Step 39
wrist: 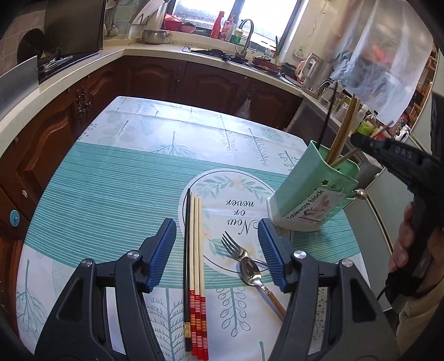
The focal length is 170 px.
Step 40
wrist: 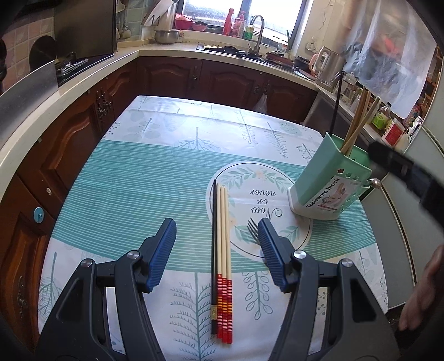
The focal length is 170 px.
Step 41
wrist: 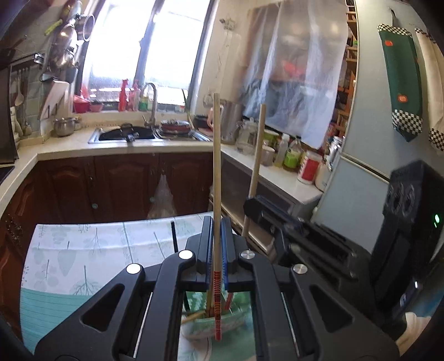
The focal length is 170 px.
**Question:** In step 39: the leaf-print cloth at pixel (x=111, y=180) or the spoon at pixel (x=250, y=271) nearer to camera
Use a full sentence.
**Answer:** Between the spoon at pixel (x=250, y=271) and the leaf-print cloth at pixel (x=111, y=180), the nearer to the camera turns out to be the spoon.

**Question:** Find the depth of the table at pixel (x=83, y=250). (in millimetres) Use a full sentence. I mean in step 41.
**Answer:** The distance from the camera to the table at pixel (x=83, y=250) is 324 mm.

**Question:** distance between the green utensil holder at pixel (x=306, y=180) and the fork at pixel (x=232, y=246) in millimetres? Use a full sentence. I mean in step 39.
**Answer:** The vector from the green utensil holder at pixel (x=306, y=180) to the fork at pixel (x=232, y=246) has a length of 133 mm.

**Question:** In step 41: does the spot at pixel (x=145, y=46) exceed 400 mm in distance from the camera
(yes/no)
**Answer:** yes

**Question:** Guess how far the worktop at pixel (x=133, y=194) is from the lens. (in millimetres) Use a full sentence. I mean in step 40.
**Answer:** Looking through the camera, the worktop at pixel (x=133, y=194) is about 234 mm away.

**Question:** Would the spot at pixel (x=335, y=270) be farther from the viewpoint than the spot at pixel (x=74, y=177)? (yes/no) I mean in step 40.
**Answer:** no

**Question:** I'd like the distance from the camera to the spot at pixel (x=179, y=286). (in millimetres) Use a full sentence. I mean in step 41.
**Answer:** The distance from the camera to the spot at pixel (x=179, y=286) is 64 mm.

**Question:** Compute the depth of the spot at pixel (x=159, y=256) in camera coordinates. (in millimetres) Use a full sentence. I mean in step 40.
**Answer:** The distance from the camera to the spot at pixel (x=159, y=256) is 79 mm.

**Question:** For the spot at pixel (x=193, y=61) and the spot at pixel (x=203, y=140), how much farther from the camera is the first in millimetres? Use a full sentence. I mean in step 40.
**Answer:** The spot at pixel (x=193, y=61) is farther from the camera than the spot at pixel (x=203, y=140) by 361 mm.

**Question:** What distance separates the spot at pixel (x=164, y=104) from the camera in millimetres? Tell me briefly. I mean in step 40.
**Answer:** The depth of the spot at pixel (x=164, y=104) is 435 mm.

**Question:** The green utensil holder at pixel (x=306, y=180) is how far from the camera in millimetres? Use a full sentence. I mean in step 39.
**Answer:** The green utensil holder at pixel (x=306, y=180) appears at a camera distance of 206 mm.

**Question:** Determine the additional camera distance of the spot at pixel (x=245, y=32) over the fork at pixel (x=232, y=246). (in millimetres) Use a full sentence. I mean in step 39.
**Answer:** The difference in camera distance, the spot at pixel (x=245, y=32) minus the fork at pixel (x=232, y=246), is 779 mm.

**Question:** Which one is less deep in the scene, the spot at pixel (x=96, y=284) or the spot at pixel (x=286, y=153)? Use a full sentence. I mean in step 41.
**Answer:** Between the spot at pixel (x=96, y=284) and the spot at pixel (x=286, y=153), the one closer to the camera is the spot at pixel (x=96, y=284).

